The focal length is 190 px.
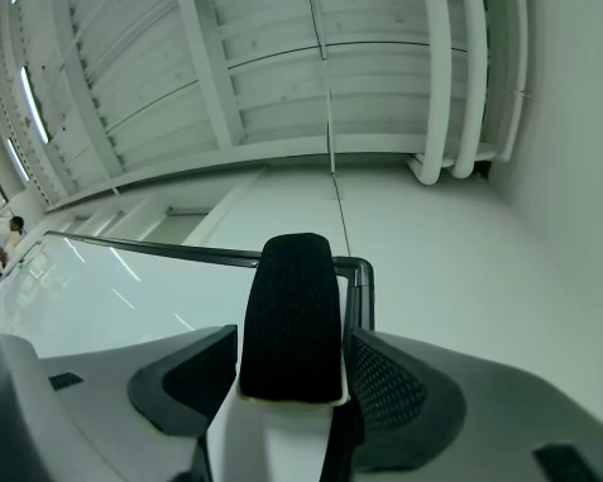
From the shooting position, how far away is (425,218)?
0.710 m

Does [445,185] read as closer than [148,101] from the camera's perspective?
Yes

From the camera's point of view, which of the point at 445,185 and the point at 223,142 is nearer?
the point at 445,185

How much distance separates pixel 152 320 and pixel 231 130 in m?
1.261

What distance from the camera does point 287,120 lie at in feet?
3.725

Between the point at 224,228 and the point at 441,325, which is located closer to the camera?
the point at 441,325

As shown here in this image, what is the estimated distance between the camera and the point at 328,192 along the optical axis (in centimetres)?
94.2

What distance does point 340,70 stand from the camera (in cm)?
87.2

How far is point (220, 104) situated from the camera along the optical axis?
3.080 feet

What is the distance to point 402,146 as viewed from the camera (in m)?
0.925

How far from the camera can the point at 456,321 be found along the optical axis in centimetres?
40.0

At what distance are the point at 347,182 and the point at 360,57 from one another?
0.756 meters

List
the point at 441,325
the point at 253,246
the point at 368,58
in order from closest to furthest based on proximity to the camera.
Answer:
the point at 441,325 < the point at 253,246 < the point at 368,58

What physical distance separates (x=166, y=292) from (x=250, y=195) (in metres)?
0.926

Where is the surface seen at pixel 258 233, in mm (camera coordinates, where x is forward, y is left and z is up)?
(759, 174, 30)

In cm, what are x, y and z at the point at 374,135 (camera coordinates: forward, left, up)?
(92.7, -40.7, 56.7)

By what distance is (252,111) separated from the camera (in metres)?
1.124

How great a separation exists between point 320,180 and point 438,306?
0.853 meters

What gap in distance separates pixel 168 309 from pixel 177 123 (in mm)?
1729

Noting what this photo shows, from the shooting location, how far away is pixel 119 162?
5.225 ft

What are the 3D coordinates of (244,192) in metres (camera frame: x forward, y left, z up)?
(1.057, 0.330, 0.278)

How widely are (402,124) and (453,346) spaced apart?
1202 mm

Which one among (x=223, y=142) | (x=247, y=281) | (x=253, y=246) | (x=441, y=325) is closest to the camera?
(x=247, y=281)
